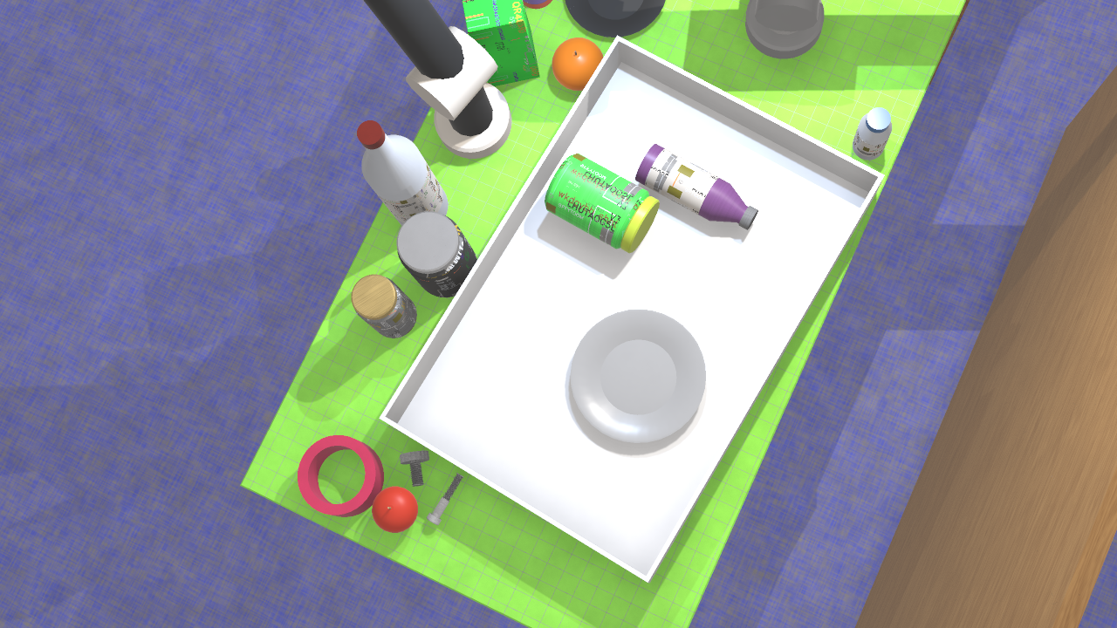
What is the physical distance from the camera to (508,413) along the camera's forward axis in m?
1.749

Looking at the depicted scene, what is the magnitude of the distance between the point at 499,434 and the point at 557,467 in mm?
88

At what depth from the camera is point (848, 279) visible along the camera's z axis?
259.7 cm

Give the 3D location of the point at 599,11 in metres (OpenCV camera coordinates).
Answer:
(0.058, -0.426, 1.852)

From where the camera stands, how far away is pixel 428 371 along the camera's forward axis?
69.55 inches

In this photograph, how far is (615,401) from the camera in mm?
1734

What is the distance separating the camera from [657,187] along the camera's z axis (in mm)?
1751

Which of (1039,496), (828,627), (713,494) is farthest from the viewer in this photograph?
(828,627)

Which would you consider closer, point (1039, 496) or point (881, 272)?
point (1039, 496)

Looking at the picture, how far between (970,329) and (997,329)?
0.230 metres

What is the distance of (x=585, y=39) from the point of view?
1792mm

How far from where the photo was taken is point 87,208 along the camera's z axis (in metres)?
2.789

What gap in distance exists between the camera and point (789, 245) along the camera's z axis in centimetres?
175.8

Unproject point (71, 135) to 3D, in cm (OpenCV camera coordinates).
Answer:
(-104.5, -38.3, 282.7)

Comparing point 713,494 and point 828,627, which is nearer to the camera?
point 713,494

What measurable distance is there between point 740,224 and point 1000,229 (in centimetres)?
105.9

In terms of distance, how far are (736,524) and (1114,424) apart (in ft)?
4.279
